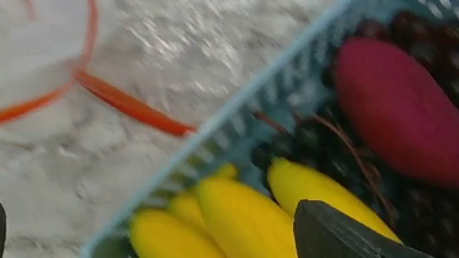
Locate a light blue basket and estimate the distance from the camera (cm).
270,86, 30.3 cm
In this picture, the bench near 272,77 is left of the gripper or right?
no bench in view
